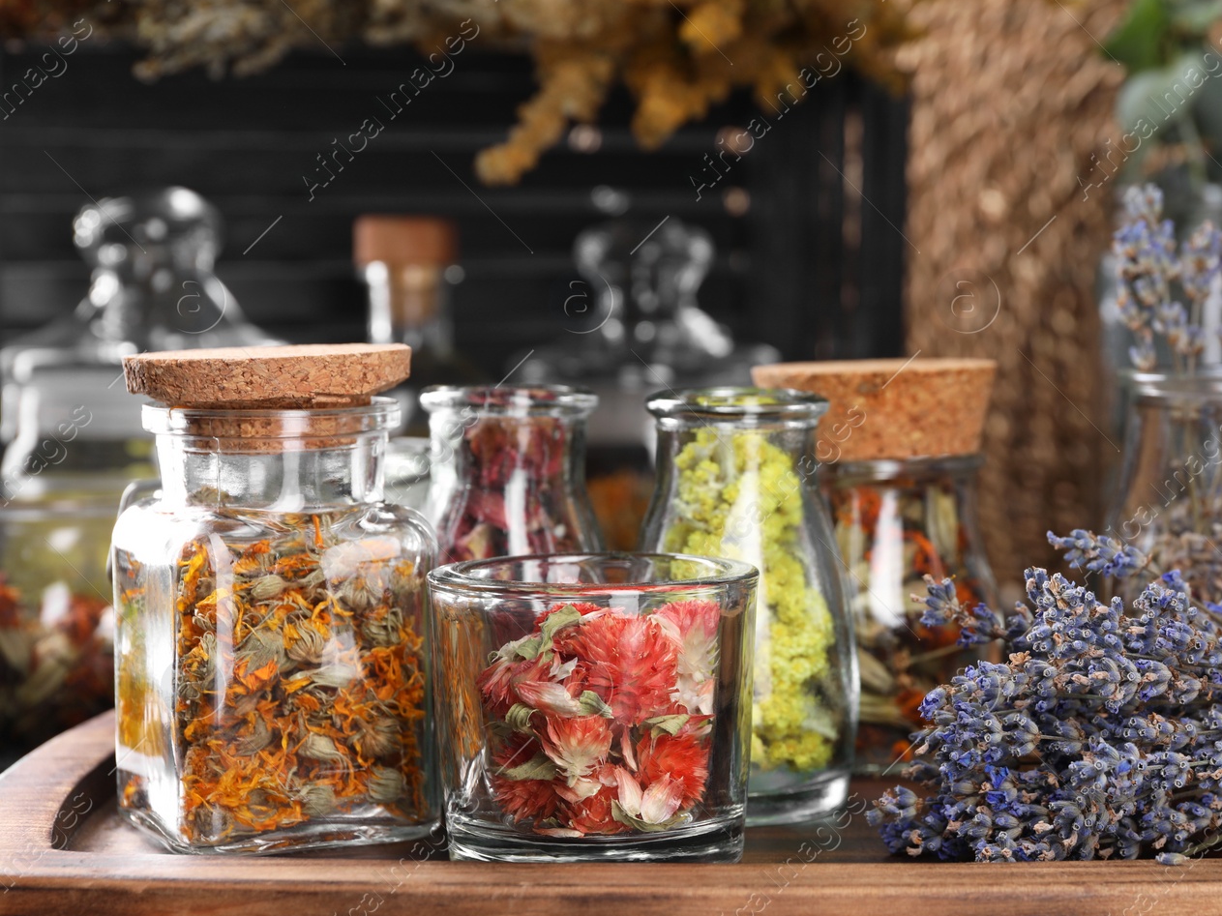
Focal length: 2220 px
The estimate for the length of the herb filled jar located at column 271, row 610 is four inches.
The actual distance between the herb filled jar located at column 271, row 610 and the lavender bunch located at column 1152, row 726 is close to seven inches.
